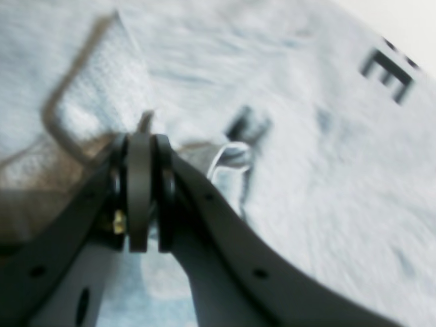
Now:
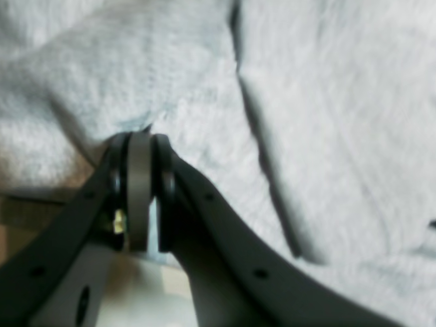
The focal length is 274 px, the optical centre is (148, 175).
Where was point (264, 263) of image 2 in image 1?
on the gripper
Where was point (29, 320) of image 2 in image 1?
on the gripper
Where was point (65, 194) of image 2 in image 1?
hidden
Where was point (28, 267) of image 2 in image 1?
on the gripper
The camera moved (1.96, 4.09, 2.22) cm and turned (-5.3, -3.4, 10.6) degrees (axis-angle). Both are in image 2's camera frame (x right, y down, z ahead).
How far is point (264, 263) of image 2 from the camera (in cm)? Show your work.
In image 1: it moves with the camera, so can't triangulate
Depth by eye ≈ 6.0 cm
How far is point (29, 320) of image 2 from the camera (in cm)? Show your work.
In image 1: it moves with the camera, so can't triangulate
Depth by eye ≈ 4.7 cm
